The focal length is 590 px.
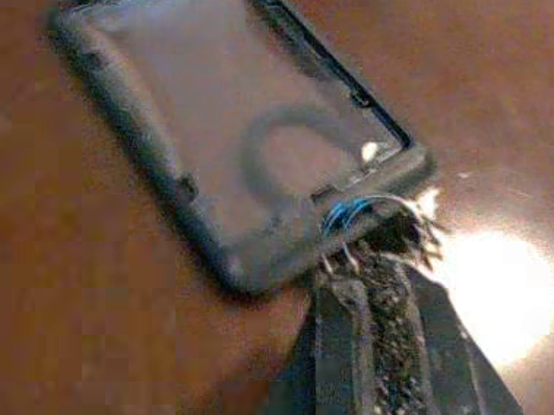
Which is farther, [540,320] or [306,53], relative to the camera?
[306,53]

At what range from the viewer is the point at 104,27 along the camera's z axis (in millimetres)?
159

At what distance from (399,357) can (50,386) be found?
0.07 meters

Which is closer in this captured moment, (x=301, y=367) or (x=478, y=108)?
(x=301, y=367)

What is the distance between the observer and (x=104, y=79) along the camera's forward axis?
14.8 centimetres

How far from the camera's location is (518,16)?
0.599 feet

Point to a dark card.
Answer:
(231, 116)

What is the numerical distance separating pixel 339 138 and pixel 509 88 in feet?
0.19

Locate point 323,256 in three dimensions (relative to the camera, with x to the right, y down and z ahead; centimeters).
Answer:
(1.0, 1.0, 12.1)

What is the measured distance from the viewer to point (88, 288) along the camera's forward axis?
12.0 centimetres

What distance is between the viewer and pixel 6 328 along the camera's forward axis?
0.12 meters

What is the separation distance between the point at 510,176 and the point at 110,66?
0.10 metres

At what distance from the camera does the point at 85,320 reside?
116mm

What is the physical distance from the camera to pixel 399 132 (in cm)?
14.2

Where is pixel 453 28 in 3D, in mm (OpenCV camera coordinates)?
(53, -54, 175)

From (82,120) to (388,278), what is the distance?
0.09 metres

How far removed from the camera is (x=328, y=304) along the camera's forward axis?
0.274 ft

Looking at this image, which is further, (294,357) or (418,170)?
(418,170)
